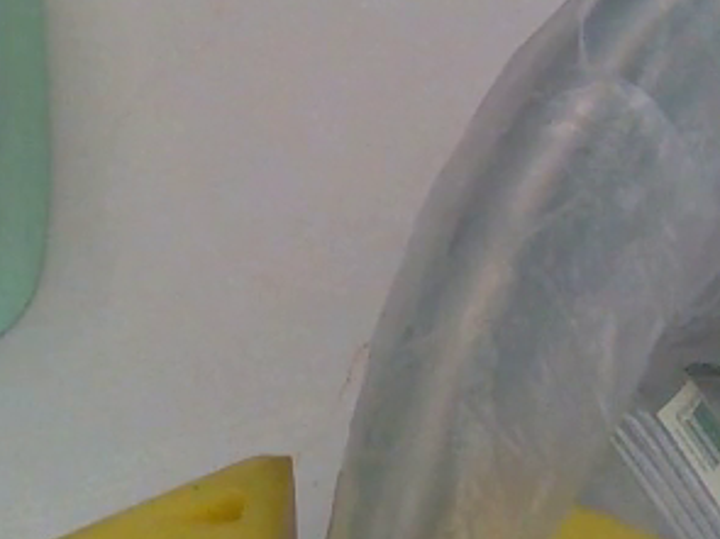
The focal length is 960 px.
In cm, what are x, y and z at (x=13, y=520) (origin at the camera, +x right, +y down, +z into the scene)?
(-12.1, 8.7, 34.3)

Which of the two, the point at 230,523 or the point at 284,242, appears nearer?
the point at 230,523

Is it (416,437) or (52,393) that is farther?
(52,393)

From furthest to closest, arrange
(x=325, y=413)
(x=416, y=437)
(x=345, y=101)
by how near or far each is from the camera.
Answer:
(x=345, y=101), (x=325, y=413), (x=416, y=437)

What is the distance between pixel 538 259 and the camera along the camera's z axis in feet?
0.255

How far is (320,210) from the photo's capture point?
384 millimetres

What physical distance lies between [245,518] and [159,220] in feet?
1.021

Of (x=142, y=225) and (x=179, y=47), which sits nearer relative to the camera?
(x=142, y=225)

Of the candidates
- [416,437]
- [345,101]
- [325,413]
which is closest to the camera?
[416,437]

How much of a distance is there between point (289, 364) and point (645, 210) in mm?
287

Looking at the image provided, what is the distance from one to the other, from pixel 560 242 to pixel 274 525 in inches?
1.28

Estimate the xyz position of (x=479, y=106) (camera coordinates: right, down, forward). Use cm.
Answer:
(5.0, -6.9, 39.8)

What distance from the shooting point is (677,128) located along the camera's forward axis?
86 millimetres

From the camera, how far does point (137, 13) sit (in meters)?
0.412

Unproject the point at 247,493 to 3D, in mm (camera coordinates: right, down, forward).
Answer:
(-10, 19, 84)

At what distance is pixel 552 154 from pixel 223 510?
0.041m

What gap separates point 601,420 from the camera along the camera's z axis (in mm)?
77

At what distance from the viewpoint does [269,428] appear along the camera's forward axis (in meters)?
0.356

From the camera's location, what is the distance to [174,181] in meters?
0.386

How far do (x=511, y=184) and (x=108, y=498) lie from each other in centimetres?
29.8

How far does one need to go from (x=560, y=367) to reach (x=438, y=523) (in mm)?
16

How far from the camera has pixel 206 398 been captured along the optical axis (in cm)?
35.9

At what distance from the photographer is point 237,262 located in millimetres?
376
